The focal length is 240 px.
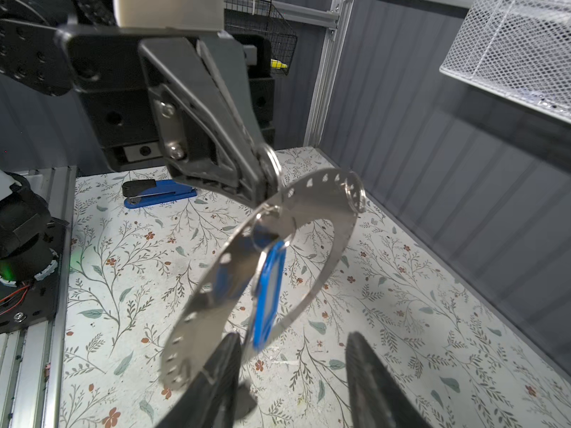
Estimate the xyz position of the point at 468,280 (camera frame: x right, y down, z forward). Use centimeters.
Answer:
(43.8, 14.8, 55.9)

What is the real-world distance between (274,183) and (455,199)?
0.609 meters

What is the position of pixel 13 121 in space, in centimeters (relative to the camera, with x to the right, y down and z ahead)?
(-57.8, -18.6, 53.0)

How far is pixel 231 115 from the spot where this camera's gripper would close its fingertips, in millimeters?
90

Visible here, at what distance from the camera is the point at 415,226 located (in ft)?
2.140

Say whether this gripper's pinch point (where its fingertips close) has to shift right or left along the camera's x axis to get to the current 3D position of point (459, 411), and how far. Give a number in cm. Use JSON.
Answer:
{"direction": "right", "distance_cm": 26.0}

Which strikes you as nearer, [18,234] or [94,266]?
[18,234]

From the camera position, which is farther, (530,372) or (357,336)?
(530,372)

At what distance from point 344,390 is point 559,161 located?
50.0 cm

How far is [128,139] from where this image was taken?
0.130 metres

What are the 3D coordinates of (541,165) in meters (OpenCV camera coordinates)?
(0.454, -0.081, 0.405)

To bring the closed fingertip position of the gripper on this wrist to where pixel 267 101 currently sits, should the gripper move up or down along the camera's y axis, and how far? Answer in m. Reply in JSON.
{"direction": "up", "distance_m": 0.118}

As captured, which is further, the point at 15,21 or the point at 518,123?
the point at 518,123

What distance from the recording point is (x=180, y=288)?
1.440 ft

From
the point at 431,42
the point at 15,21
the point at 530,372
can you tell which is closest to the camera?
the point at 15,21

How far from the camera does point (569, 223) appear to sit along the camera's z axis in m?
0.393

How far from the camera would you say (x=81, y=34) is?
95 millimetres

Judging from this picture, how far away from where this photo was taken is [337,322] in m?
0.431

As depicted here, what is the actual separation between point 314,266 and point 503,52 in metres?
0.452

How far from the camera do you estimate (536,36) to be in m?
0.304

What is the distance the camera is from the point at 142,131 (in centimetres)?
13.2

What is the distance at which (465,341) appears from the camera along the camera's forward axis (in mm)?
437

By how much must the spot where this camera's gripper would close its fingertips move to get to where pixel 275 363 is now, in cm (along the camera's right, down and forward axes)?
(-1.8, 16.5, 27.7)

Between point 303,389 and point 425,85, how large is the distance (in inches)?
24.98

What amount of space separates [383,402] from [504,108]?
0.585 m

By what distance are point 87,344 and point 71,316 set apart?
5.6 cm

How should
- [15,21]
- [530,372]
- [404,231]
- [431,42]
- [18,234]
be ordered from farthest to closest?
1. [404,231]
2. [431,42]
3. [530,372]
4. [18,234]
5. [15,21]
